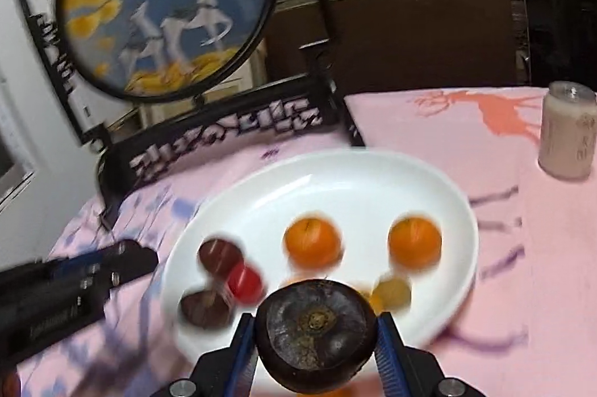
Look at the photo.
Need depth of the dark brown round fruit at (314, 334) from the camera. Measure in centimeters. 10.6 centimeters or so.
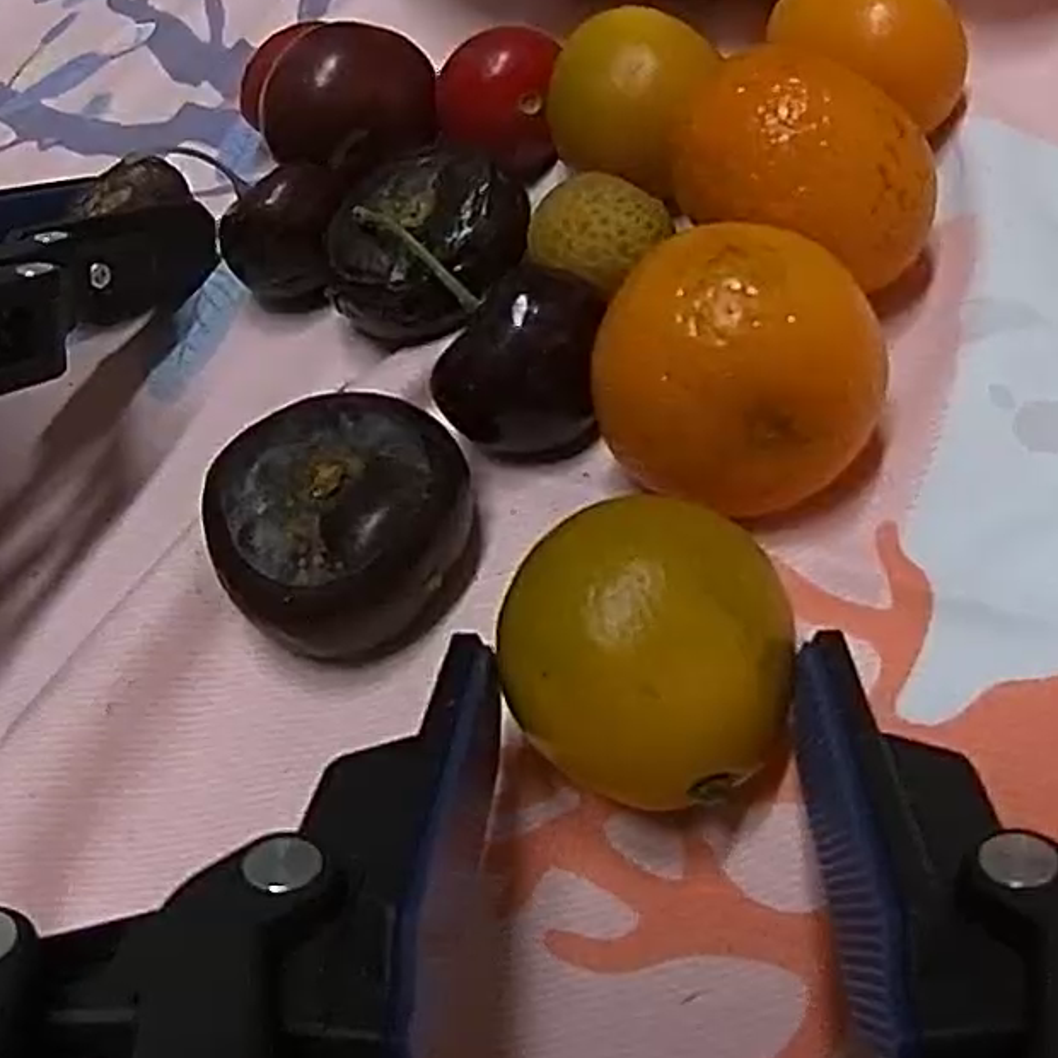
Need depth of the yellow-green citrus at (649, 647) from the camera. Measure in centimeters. 11.3 centimeters or so.
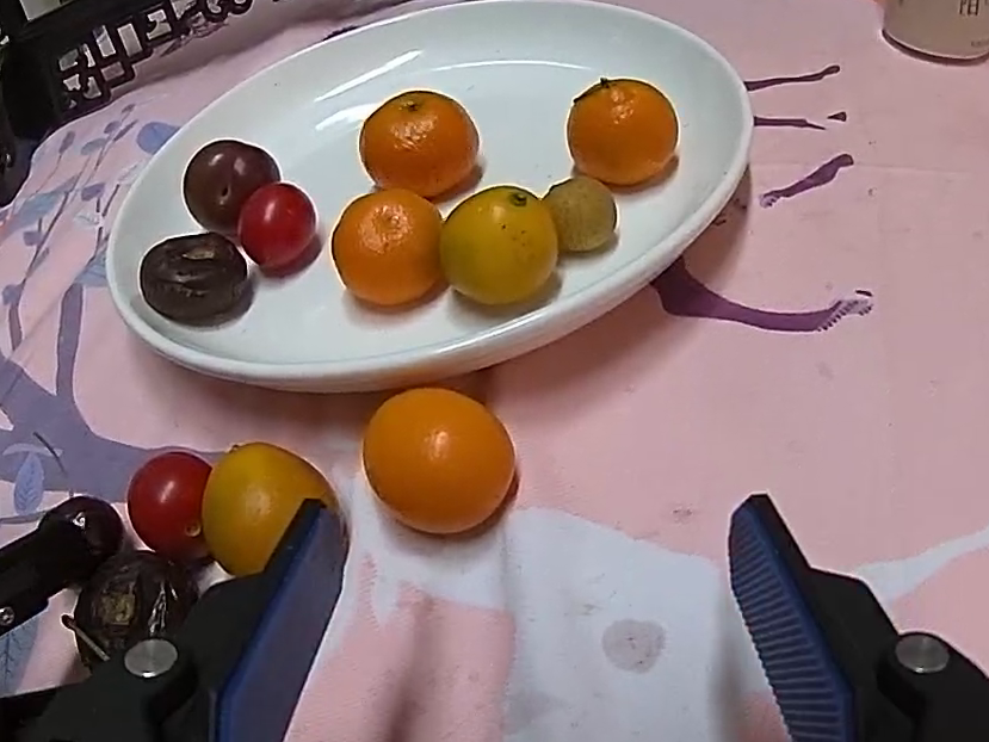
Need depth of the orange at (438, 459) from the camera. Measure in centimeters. 17.1 centimeters or so.
